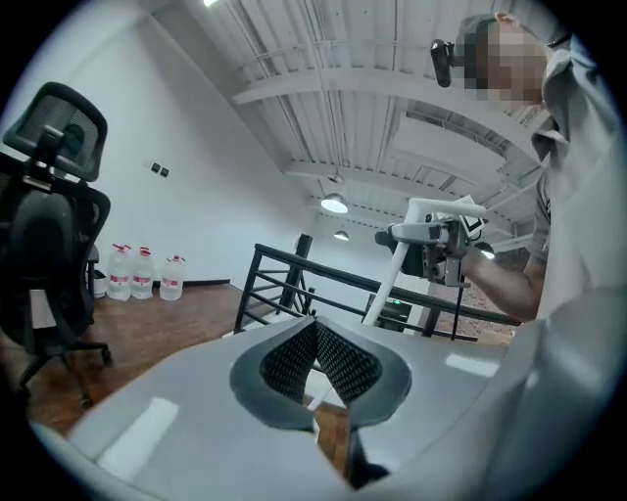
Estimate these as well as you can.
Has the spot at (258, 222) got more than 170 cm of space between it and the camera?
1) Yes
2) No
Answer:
1
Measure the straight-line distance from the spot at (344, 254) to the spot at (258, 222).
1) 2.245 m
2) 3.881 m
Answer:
2
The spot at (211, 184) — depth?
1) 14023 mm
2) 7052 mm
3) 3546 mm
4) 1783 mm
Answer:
4
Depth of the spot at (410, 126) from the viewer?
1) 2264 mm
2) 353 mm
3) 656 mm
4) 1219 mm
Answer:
4
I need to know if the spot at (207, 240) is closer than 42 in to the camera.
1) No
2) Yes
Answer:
1
